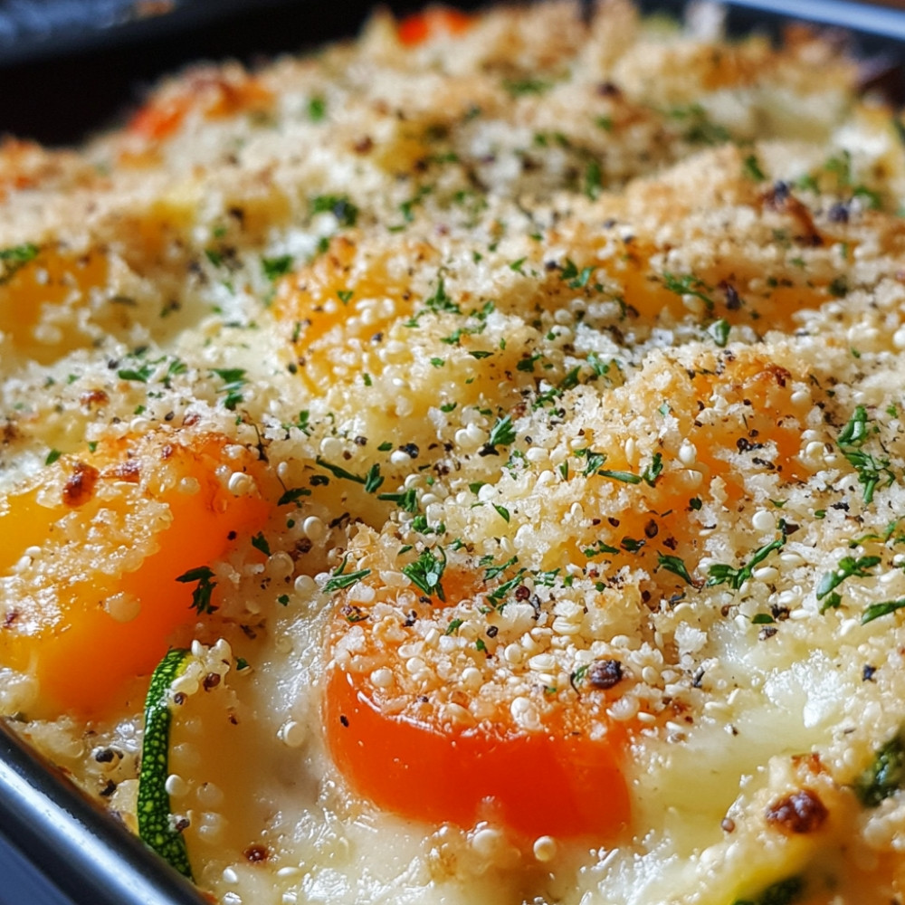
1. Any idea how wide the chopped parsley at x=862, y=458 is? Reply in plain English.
The true width of the chopped parsley at x=862, y=458 is 0.5cm.
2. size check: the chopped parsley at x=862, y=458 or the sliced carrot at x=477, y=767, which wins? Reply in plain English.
Looking at the chopped parsley at x=862, y=458 and the sliced carrot at x=477, y=767, the one that is larger in reality is the sliced carrot.
